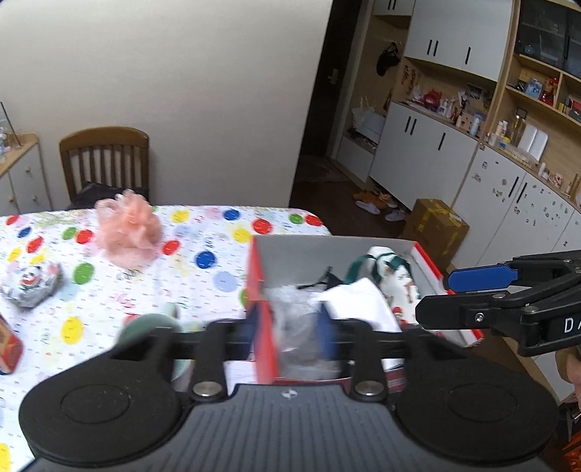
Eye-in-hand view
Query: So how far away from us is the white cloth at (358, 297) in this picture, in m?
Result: 0.325 m
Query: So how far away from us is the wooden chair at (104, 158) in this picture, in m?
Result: 0.979 m
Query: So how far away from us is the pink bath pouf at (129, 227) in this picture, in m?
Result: 0.401 m
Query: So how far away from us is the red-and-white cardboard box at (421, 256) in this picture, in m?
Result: 0.419 m
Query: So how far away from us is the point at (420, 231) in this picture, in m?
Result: 1.767 m
